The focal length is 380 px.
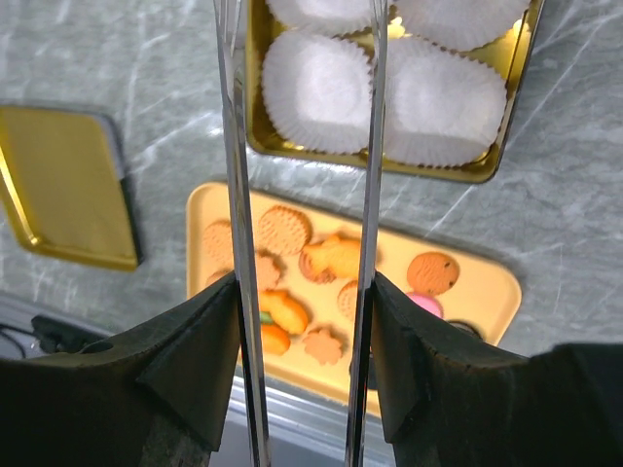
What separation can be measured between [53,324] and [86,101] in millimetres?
344

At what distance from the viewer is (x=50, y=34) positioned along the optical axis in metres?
0.338

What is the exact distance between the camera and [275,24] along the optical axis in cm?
26.7

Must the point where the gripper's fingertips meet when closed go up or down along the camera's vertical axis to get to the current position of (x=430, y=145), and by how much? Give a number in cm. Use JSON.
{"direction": "up", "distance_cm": 8.1}

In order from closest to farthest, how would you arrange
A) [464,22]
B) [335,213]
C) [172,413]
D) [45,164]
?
[172,413] < [464,22] < [335,213] < [45,164]

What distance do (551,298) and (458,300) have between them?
2.90 inches

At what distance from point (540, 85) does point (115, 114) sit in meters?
0.355

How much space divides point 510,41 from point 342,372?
343 millimetres

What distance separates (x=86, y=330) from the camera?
1.719ft

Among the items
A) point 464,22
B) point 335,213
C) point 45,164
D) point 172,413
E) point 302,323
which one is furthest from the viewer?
point 45,164

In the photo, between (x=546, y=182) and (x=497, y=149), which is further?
(x=546, y=182)

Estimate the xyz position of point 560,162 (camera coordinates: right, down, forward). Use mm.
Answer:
(172, -49, 271)

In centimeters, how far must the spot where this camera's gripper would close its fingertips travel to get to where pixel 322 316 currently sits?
25.2

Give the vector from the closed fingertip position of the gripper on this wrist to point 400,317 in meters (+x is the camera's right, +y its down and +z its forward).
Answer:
(0.026, 0.003, -0.053)

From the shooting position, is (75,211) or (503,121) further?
(75,211)

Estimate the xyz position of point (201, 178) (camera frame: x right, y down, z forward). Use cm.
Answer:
(-11.2, -5.0, 36.2)

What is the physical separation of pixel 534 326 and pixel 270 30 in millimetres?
324

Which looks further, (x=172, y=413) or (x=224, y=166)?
(x=224, y=166)

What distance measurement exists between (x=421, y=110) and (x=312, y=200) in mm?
119

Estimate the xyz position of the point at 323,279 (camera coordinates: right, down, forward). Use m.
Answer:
(0.004, 0.045, 0.356)

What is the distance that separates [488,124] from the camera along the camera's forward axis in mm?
259

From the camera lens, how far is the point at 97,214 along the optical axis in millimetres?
419

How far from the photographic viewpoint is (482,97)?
253 mm

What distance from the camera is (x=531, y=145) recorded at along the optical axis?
0.887 ft

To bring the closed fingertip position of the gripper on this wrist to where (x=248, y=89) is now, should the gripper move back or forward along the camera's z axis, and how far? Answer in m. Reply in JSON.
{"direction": "forward", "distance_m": 0.120}

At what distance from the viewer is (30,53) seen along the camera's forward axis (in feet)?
1.156

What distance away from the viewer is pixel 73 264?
1.548ft
